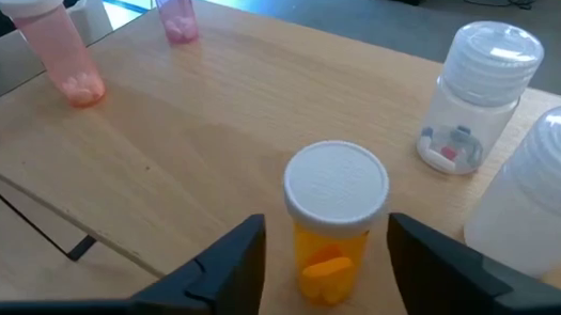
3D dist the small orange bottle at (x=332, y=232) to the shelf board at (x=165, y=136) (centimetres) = 13
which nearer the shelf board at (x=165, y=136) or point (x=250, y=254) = point (x=250, y=254)
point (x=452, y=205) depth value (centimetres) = 15
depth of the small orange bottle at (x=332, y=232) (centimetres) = 8
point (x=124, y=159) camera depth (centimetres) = 18
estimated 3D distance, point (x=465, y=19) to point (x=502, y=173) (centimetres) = 265
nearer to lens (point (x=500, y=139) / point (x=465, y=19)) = point (x=500, y=139)
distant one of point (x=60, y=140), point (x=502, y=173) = point (x=60, y=140)
